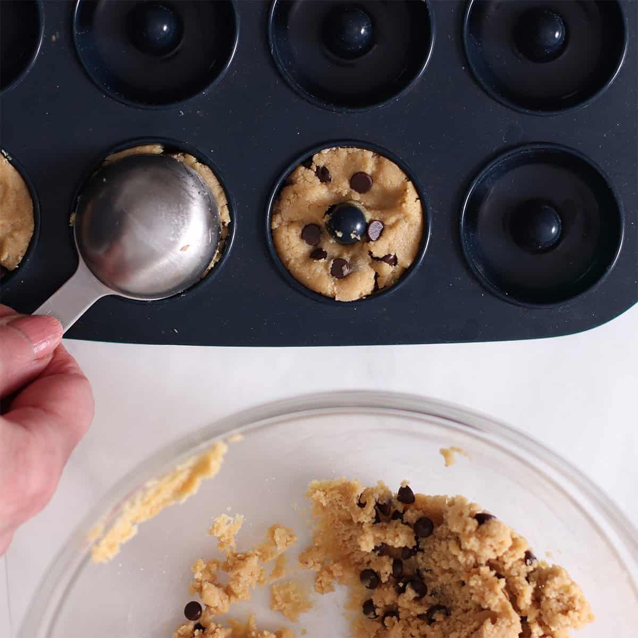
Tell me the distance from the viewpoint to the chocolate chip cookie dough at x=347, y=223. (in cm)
Roughly 33.2 cm

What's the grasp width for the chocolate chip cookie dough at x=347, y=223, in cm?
Roughly 4.8 cm

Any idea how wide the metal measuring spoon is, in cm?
Roughly 4.5 cm

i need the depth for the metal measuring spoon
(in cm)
Roughly 32.7 cm

